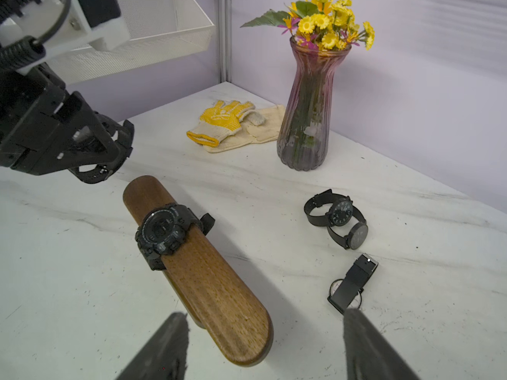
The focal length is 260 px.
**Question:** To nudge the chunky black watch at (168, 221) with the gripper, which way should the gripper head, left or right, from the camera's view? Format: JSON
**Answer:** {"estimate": "left"}

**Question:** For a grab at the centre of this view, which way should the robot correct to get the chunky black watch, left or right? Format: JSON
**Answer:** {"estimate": "left"}

